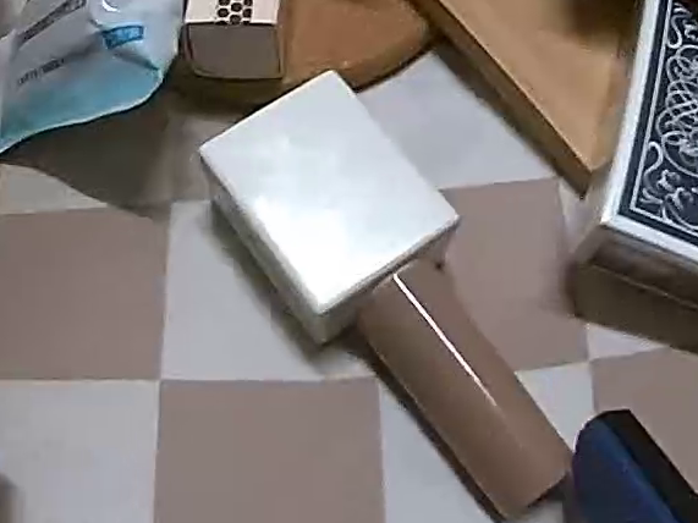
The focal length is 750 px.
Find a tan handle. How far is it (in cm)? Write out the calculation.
Pixel: (417, 325)
Endpoints: (423, 417), (503, 360)
Apparent size = sqrt((503 - 423)^2 + (417 - 360)^2) = 98 px
Real size: about 1.6 cm
Distance = focal length * real size / apparent size = 750 * 1.6 / 98 = 12.2 cm
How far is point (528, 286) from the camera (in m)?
0.13
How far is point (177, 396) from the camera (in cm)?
13.1
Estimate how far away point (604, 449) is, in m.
0.10
